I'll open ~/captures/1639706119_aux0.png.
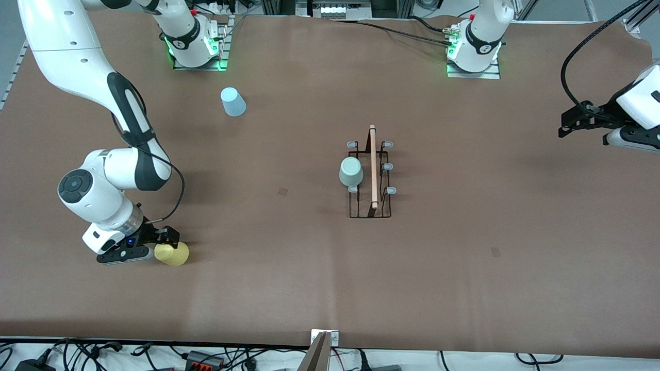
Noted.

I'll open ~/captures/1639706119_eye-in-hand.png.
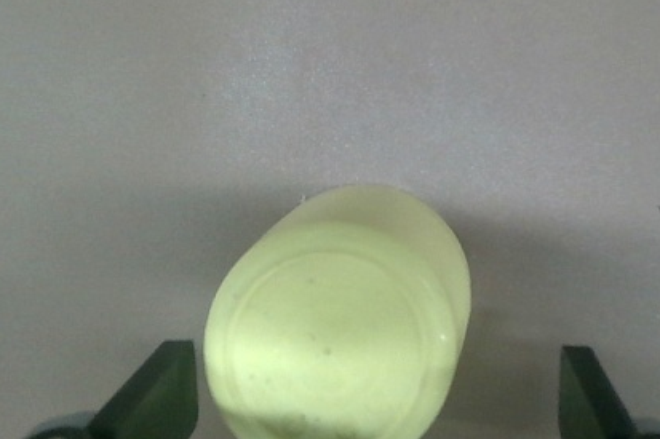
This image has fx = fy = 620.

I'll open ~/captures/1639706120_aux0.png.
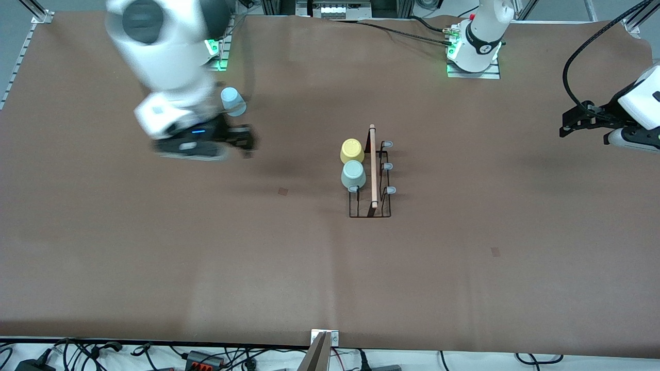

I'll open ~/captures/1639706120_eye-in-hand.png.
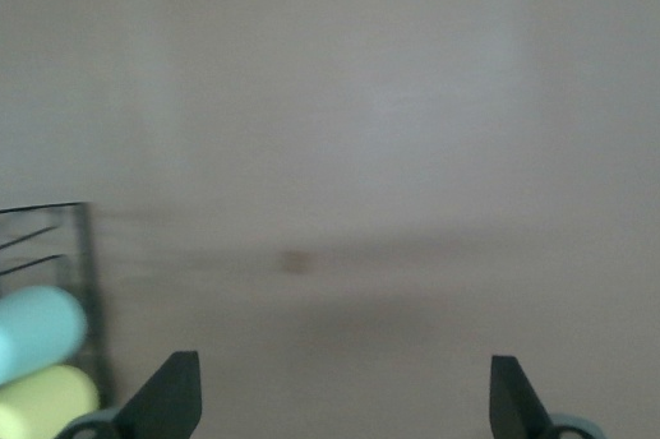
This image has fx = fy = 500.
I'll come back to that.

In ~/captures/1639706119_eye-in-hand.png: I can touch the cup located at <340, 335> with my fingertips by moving 1 centimetre to the left, 2 centimetres up and 3 centimetres back.
